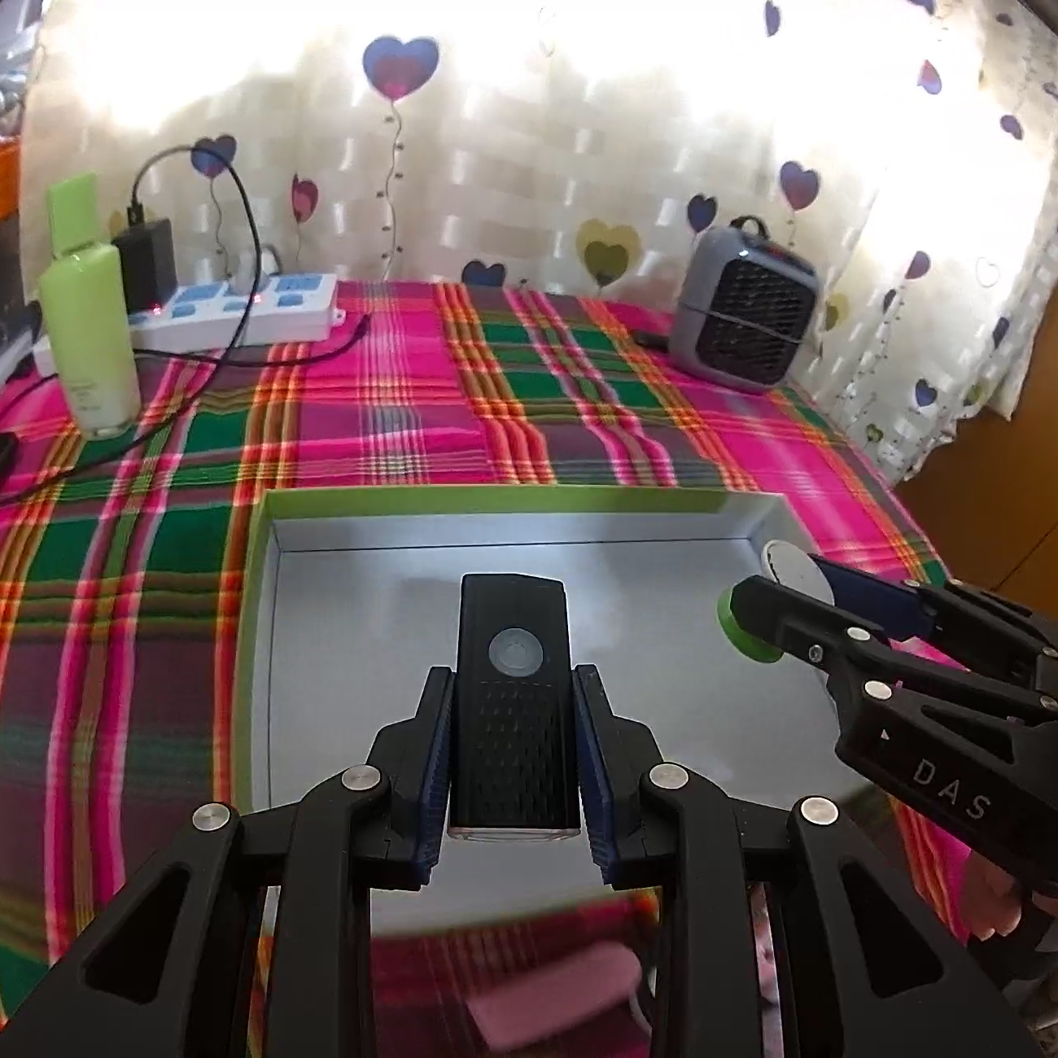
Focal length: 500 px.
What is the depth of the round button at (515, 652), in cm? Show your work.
True size: about 1.2 cm
Opposite edges: (488, 652), (542, 652)
Size in the image = 542 - 488 = 54 px
Distance from the camera = focal length * true size / size in the image = 500 * 1.2 / 54 = 11.1 cm
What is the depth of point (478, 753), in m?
0.101
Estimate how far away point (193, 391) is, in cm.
25.1
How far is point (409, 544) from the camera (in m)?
0.201
